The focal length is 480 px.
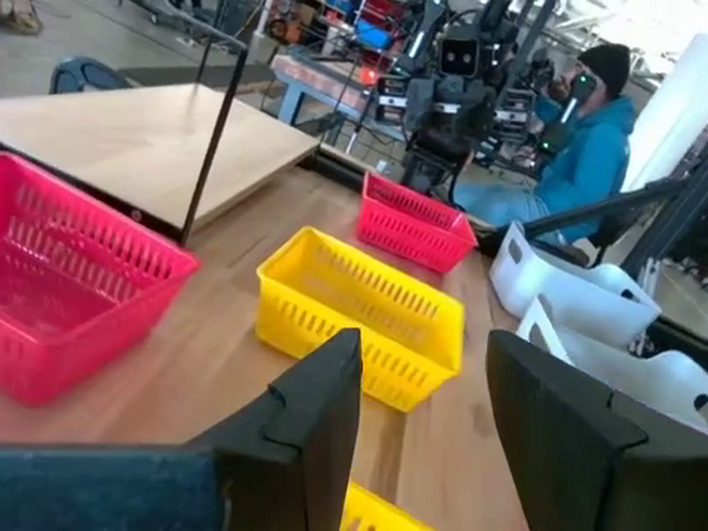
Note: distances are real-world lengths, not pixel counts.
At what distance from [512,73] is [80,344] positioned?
0.51 meters

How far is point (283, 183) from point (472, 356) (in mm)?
340

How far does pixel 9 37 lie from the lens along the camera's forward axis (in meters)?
3.19

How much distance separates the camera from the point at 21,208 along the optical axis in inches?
12.83

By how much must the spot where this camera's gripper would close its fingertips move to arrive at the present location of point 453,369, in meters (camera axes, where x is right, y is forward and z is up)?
(0.050, 0.212, -0.051)

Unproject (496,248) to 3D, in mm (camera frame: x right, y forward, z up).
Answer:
(224, 734, 26)

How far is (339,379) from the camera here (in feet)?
0.26

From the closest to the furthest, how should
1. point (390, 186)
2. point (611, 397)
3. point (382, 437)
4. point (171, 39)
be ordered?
point (611, 397)
point (382, 437)
point (390, 186)
point (171, 39)

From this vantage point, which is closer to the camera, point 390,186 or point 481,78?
point 481,78

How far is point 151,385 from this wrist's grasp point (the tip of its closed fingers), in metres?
0.23

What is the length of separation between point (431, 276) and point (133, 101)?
388 millimetres

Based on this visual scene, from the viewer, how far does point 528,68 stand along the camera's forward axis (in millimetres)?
547

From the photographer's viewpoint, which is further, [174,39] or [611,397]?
[174,39]

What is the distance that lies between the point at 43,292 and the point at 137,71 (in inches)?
152.68

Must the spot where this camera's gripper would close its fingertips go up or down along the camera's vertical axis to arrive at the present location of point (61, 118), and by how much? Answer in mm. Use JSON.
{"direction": "up", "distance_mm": 144}

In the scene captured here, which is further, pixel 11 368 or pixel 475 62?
pixel 475 62

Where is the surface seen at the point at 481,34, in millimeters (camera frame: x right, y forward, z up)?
(138, 507, 249)

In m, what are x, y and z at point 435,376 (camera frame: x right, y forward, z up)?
(0.056, 0.318, -0.075)

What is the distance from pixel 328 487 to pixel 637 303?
0.60 meters

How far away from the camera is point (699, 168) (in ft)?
2.01

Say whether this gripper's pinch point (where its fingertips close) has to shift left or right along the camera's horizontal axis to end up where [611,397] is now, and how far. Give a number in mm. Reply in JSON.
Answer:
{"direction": "right", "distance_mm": 21}

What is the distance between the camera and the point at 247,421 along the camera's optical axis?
2.57 inches

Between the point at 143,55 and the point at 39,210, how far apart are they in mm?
4370

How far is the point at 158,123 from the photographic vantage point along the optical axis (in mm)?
512

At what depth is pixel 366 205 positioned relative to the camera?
559 millimetres

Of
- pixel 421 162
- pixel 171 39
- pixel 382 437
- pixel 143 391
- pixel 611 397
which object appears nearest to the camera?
pixel 611 397

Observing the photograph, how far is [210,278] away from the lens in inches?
15.58
